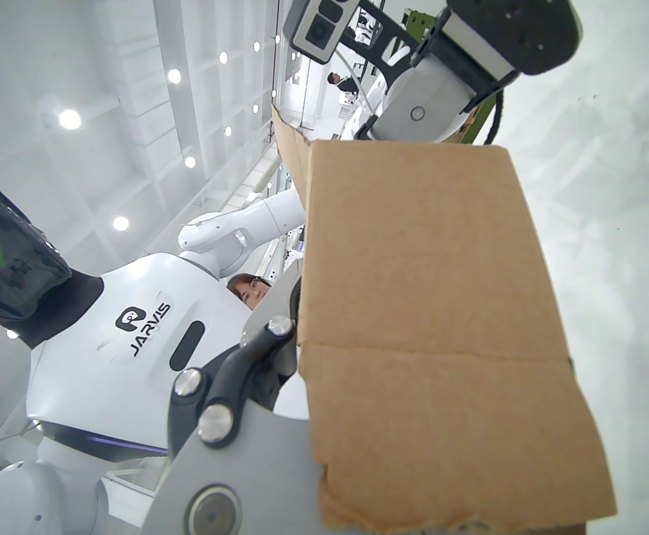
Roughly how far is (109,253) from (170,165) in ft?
6.628

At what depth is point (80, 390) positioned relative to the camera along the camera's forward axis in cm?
26.2

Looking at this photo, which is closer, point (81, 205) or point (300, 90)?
point (81, 205)

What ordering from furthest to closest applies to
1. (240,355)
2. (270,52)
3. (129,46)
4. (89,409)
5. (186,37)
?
1. (270,52)
2. (186,37)
3. (129,46)
4. (89,409)
5. (240,355)

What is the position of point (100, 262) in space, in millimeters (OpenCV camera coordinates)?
(-3766, 121, 4102)

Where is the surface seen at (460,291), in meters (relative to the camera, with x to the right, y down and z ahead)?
(0.038, 0.009, 0.062)

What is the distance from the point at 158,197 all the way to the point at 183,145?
4.134 ft

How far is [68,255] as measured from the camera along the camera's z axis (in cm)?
365.6

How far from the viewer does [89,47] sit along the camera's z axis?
3.098 meters

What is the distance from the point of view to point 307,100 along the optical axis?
665.8 centimetres

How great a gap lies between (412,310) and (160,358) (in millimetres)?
342

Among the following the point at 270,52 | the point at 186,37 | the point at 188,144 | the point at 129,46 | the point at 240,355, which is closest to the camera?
the point at 240,355

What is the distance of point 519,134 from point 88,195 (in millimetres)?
5313

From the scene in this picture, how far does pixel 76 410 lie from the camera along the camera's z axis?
0.256m

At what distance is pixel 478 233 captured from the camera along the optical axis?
7.0 centimetres

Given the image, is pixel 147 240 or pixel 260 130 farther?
pixel 260 130

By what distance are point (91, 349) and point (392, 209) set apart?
0.381 meters

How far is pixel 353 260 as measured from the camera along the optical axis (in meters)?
0.068

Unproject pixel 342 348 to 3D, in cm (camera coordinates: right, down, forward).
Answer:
(0.6, 2.2, 5.7)

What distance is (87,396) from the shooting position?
261 millimetres

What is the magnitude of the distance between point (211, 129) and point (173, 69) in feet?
4.265

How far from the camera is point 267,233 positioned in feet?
1.715

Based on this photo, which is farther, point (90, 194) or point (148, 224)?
point (148, 224)
